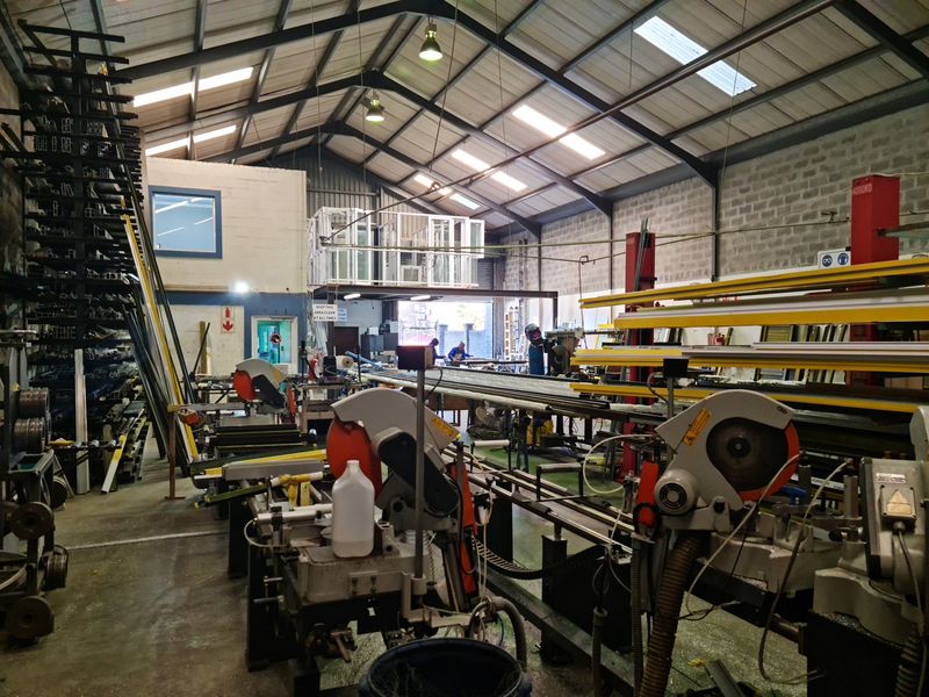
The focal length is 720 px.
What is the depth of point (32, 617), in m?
3.660
